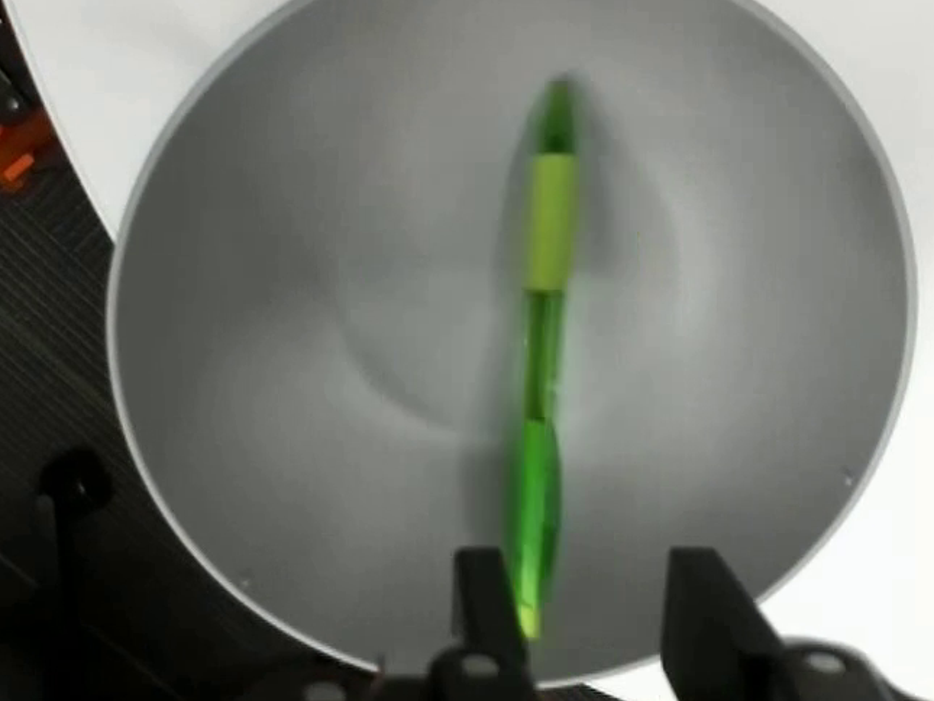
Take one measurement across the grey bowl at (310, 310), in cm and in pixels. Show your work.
Physical size ≈ 17.2 cm
Edge pixels: (109, 330), (910, 330)
Size in pixels = 910 - 109 = 801 px
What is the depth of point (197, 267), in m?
0.240
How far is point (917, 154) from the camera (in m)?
0.265
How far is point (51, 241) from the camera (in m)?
1.096
